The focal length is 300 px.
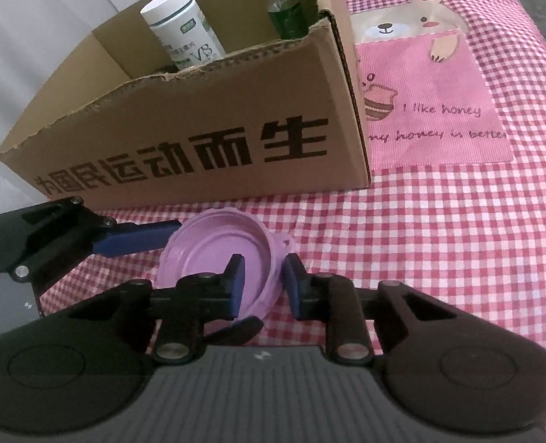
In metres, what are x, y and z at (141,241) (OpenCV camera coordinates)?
(-0.074, 0.012, 0.162)

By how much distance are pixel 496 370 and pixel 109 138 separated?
19.4 cm

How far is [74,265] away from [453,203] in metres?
0.207

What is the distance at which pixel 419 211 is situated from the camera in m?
0.159

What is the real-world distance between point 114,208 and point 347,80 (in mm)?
227

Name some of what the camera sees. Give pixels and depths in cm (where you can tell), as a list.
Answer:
- white pill bottle (184, 29): 23.5 cm
- cardboard box (217, 143): 15.1 cm
- green dropper bottle (285, 17): 23.7 cm
- shallow purple lid (209, 254): 16.9 cm
- white curtain (13, 42)

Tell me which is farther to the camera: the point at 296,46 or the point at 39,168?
the point at 39,168

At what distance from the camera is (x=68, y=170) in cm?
19.6

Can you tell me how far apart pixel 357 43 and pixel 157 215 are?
0.781 feet

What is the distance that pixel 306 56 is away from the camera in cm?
9.7

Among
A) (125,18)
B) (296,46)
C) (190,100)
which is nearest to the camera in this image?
(296,46)

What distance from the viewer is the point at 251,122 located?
5.27 inches

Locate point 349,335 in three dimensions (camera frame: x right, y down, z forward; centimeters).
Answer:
(1.8, 2.6, 6.6)

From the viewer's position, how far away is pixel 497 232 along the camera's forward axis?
134mm

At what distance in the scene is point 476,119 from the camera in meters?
0.167

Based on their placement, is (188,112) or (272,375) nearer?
(272,375)

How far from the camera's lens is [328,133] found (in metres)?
0.135

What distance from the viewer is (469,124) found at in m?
0.168
